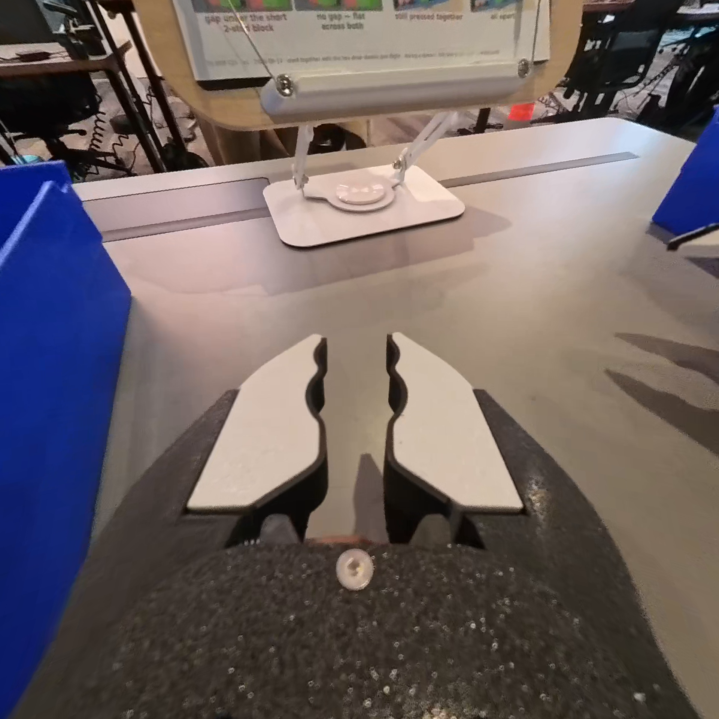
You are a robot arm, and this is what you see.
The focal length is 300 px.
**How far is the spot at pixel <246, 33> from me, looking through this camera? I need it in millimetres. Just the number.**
197

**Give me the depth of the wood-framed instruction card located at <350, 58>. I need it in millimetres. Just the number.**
218

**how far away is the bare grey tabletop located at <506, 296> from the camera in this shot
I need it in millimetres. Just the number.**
271

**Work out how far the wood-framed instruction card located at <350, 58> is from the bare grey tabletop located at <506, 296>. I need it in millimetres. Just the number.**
218

